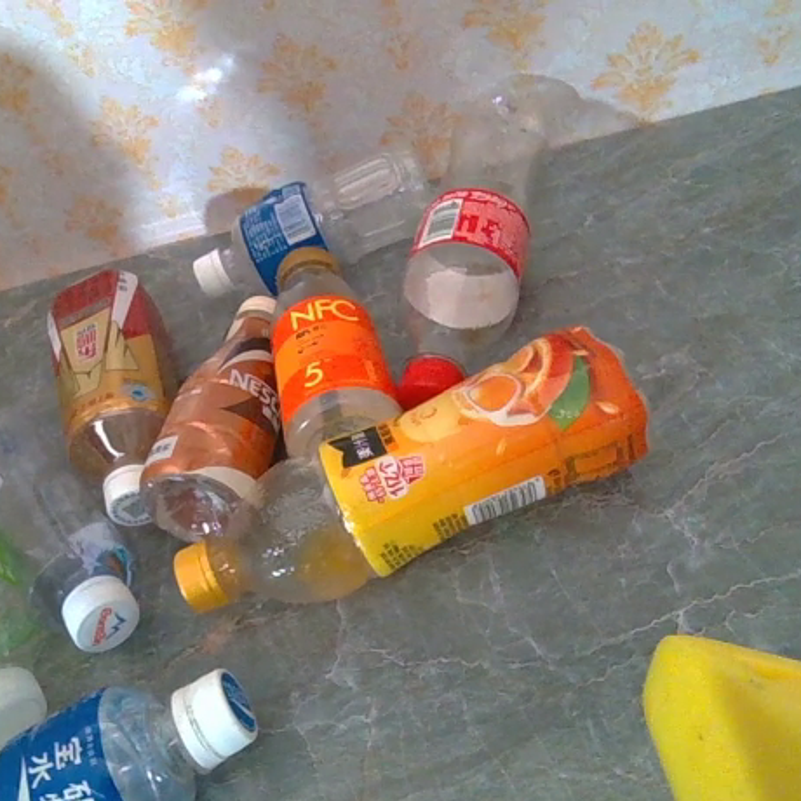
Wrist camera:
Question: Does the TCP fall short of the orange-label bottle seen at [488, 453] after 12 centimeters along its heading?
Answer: Yes

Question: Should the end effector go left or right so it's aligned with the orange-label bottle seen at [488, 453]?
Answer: Right

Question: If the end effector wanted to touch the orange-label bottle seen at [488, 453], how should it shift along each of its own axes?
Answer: Right by 7.1 centimeters, then down by 5.8 centimeters, then forward by 16.3 centimeters

